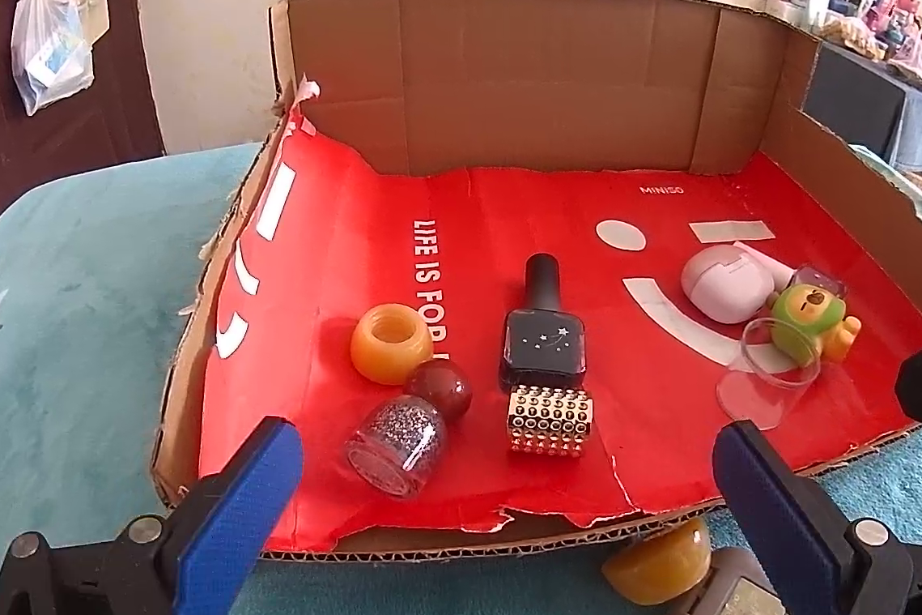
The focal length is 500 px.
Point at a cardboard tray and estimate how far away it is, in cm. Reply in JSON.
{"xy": [509, 87], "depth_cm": 30.8}
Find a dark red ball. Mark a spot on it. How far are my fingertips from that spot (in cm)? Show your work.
Where the fingertips would meet: pixel (504, 410), depth ≈ 13.1 cm
Dark red ball: pixel (441, 390), depth ≈ 18.1 cm
Forward = object depth - fingertip depth = 18.1 - 13.1 = 5.0 cm
Right of the fingertips ≈ -2.3 cm
Down from the fingertips ≈ 0.6 cm
Distance = sqrt(forward^2 + right^2 + down^2) = sqrt(5.0^2 + (-2.3)^2 + 0.6^2) = 5.5 cm
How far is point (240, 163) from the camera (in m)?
0.36
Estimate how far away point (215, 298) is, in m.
0.16
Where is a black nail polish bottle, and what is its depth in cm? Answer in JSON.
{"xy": [544, 335], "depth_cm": 20.4}
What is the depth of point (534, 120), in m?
0.33
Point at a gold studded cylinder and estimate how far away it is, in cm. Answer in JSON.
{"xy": [550, 422], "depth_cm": 17.1}
